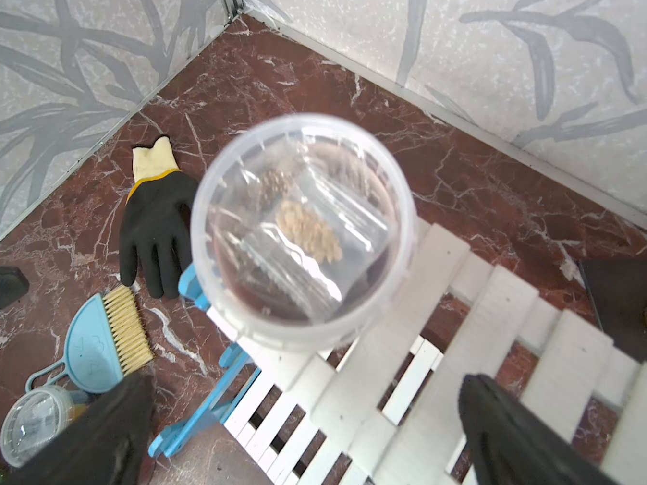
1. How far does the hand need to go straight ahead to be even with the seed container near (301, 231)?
Approximately 2.1 cm
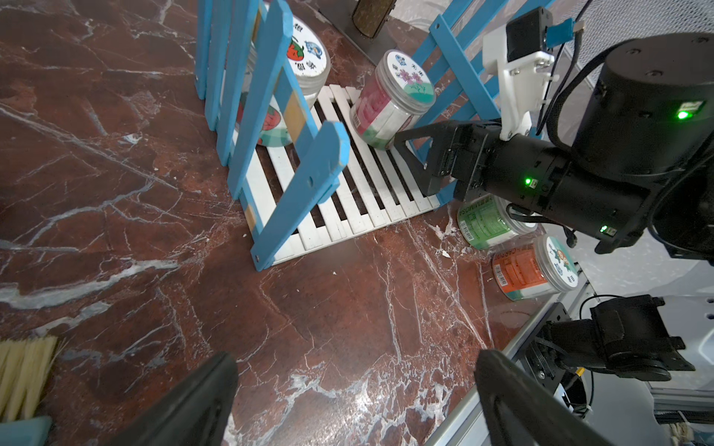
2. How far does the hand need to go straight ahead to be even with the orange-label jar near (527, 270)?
Approximately 24.6 cm
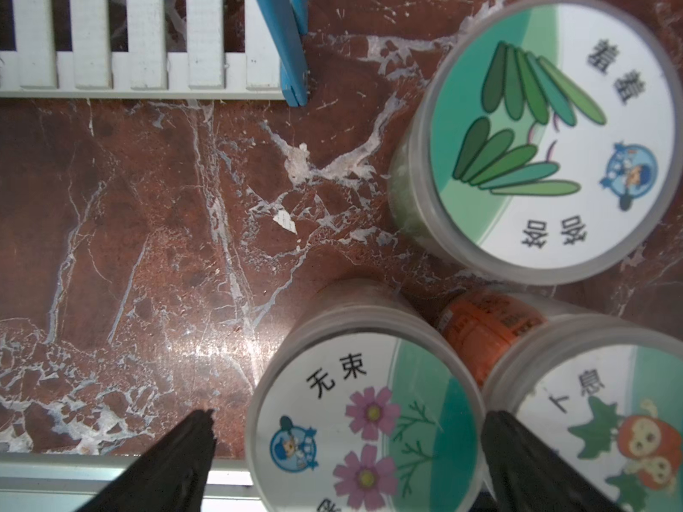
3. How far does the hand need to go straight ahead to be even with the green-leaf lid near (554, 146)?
Approximately 3.3 cm
